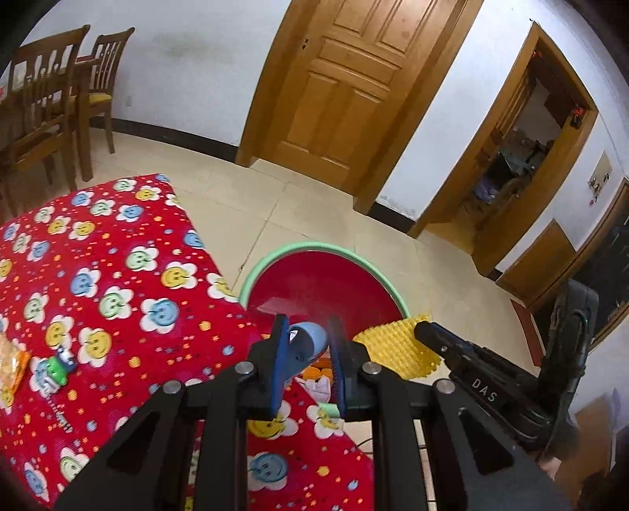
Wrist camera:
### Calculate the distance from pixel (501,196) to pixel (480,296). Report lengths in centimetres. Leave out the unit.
163

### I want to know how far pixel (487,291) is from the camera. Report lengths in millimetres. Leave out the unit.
1651

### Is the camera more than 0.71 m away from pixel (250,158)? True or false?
True.

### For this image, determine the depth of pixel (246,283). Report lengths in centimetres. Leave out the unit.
29

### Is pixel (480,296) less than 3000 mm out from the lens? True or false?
True.

